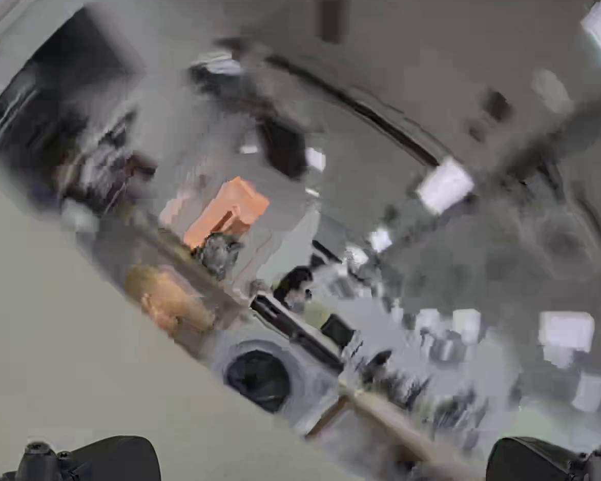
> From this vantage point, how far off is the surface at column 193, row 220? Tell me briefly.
It's about 6.77m away.
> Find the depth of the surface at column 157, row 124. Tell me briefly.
It's about 5.20m away.
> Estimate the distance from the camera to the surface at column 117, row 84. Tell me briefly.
Close to 4.16m.
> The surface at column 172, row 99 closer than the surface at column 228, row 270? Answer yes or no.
no
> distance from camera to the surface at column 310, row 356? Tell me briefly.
1.34m or so.
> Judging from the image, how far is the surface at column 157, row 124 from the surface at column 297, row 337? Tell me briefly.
It comes to 5.57m.
